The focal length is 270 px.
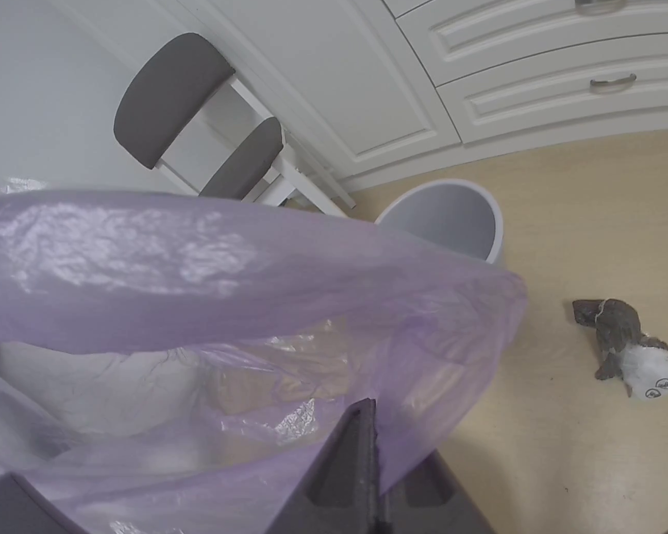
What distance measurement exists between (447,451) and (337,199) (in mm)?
904

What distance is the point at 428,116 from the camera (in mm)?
607

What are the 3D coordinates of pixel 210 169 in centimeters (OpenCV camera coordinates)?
(-49.9, -38.0, 99.1)

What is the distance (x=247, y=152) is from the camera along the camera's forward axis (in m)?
0.575

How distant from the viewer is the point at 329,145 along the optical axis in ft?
2.727

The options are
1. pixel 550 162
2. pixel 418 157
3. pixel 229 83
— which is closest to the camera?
pixel 550 162

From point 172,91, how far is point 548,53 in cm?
90.0

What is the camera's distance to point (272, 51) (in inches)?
22.37

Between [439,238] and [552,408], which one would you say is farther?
[439,238]

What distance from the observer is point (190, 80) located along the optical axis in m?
0.588

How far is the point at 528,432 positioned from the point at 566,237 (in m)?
0.386

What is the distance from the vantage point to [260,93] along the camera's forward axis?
707mm

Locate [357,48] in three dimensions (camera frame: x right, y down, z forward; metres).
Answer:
(0.040, -0.499, 0.505)

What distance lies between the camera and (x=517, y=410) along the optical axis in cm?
35.5

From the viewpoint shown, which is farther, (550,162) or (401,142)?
(401,142)

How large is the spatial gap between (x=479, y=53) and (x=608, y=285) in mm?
530

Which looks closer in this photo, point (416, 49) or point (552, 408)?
point (552, 408)

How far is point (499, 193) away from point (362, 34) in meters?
0.502

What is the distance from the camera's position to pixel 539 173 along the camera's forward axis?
519 mm

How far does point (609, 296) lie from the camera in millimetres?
318

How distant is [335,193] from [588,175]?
0.830 metres

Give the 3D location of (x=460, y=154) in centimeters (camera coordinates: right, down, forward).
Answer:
(35.9, -33.1, 68.4)

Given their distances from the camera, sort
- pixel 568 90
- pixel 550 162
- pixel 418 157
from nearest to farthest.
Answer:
1. pixel 568 90
2. pixel 550 162
3. pixel 418 157
